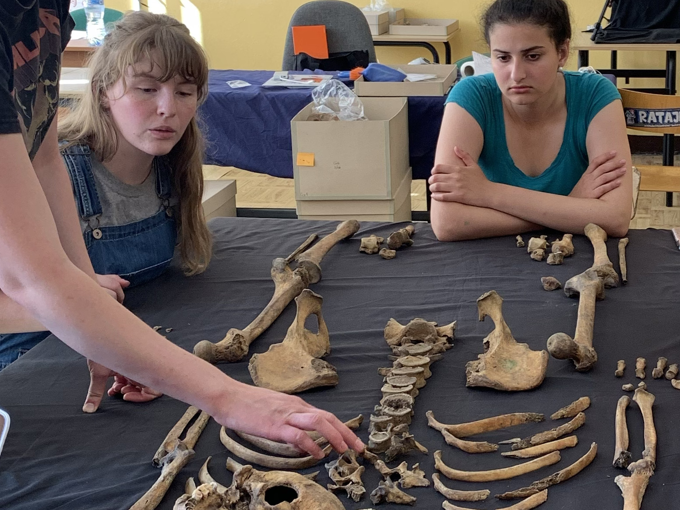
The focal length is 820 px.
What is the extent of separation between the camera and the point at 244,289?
7.27 ft

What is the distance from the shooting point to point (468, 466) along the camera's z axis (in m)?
1.37

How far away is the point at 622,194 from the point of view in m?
2.57

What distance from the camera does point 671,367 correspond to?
1.64 metres

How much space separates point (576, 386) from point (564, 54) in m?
1.52

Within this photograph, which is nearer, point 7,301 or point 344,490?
point 344,490

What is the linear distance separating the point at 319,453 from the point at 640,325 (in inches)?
35.8

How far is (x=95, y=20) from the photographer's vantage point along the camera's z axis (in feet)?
18.7

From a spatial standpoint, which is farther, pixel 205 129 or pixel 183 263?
pixel 205 129

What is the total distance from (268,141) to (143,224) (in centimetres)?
247

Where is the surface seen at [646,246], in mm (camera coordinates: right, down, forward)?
(916, -26, 2427)

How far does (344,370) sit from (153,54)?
102 centimetres

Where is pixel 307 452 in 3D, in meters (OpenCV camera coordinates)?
(-0.05, 0.33, 1.39)

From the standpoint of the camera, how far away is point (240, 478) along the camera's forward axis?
127 cm

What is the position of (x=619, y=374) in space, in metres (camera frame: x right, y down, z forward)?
(0.56, 0.24, 1.64)

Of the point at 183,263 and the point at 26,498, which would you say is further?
the point at 183,263

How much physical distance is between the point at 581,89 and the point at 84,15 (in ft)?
15.2

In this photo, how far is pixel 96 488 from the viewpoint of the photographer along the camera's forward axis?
53.3 inches

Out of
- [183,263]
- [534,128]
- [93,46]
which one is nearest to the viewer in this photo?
[183,263]

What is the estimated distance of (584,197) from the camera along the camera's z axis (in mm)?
2644

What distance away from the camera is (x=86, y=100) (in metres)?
2.30

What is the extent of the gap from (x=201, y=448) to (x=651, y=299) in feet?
3.90

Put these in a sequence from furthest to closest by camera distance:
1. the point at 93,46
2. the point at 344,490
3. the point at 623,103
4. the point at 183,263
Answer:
1. the point at 93,46
2. the point at 623,103
3. the point at 183,263
4. the point at 344,490
